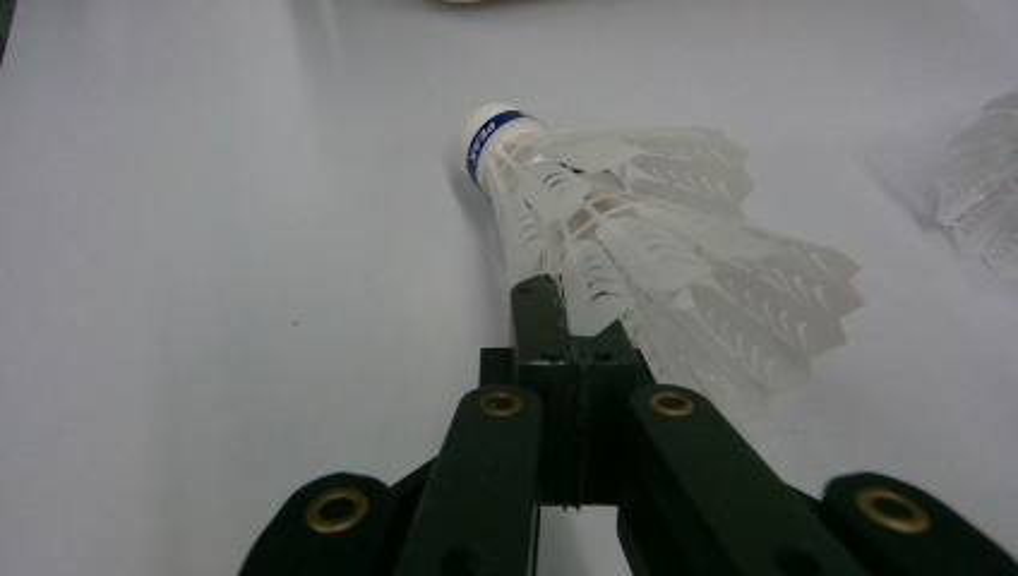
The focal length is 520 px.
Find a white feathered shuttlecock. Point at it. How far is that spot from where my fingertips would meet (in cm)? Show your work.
Where the fingertips would meet: pixel (549, 317), depth ~ 11.2 cm
White feathered shuttlecock: pixel (731, 296), depth ~ 11.2 cm
Ahead = object depth - fingertip depth = 11.2 - 11.2 = 0.0 cm
Right of the fingertips ~ 3.9 cm
Down from the fingertips ~ -0.5 cm
Straight-line distance = sqrt(ahead**2 + right**2 + down**2) = sqrt(0.0**2 + 3.9**2 + (-0.5)**2) = 3.9 cm
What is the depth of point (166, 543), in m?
0.11
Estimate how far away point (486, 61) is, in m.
0.20
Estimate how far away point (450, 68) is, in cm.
19.4
